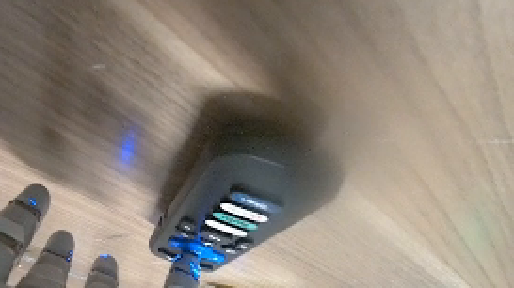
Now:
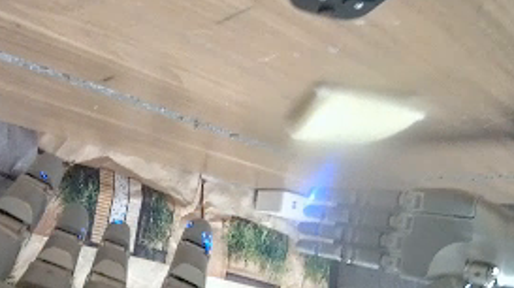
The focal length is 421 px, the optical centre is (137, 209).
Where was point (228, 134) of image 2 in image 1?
out of view
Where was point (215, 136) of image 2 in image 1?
out of view
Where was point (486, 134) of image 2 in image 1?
out of view
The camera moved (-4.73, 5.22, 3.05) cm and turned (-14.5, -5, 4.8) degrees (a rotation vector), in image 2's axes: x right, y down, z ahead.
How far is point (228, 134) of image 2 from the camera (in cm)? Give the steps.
In image 1: out of view, so can't triangulate
Estimated depth ≈ 52.1 cm
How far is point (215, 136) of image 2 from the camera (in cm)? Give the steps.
In image 1: out of view, so can't triangulate
Estimated depth ≈ 54.0 cm
